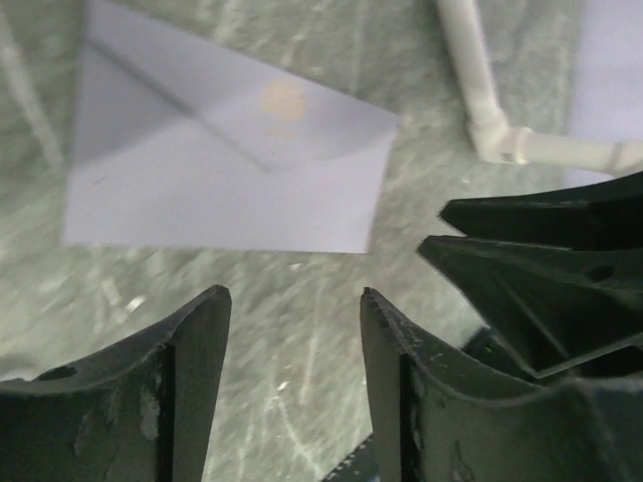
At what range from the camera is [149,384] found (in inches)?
2.90

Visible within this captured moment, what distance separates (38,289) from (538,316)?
22.7 centimetres

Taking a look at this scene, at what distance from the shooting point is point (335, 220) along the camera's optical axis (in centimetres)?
32.0

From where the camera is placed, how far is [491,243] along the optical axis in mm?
194

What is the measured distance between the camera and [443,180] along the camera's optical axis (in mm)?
410

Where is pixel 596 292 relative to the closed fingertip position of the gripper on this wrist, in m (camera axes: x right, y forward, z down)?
(0.117, 0.021, 0.002)

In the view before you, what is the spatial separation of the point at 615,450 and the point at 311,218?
10.87 inches

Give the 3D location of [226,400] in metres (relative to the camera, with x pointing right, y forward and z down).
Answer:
(-0.065, 0.294, 0.109)

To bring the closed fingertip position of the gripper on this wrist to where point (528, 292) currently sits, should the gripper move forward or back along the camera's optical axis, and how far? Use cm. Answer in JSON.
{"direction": "forward", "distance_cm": 4.0}

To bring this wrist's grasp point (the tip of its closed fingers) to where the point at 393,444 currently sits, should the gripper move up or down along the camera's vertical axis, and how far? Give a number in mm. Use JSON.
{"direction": "down", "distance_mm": 22}

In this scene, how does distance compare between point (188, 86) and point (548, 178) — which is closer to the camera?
point (188, 86)

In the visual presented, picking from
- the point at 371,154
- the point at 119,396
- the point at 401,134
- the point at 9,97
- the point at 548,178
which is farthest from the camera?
the point at 548,178

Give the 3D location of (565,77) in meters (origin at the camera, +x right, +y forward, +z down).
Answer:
(0.305, 0.546, -0.204)

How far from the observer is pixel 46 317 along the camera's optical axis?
0.203 meters

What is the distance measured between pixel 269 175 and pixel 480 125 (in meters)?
0.226

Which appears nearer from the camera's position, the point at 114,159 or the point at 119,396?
the point at 119,396

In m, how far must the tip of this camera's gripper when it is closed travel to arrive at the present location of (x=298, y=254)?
0.157

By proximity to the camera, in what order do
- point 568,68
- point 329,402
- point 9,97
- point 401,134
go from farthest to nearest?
point 568,68
point 329,402
point 401,134
point 9,97

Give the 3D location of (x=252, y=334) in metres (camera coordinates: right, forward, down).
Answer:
(-0.047, 0.296, 0.064)

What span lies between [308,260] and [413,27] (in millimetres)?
193

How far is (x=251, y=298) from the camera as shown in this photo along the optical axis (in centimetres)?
28.7

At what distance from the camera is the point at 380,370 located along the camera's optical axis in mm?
102

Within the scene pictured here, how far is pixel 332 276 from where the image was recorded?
0.337 meters

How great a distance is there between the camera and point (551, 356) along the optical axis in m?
0.195

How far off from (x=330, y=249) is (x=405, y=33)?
0.171 meters

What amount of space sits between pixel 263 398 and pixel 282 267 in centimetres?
10.2

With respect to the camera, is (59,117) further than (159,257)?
No
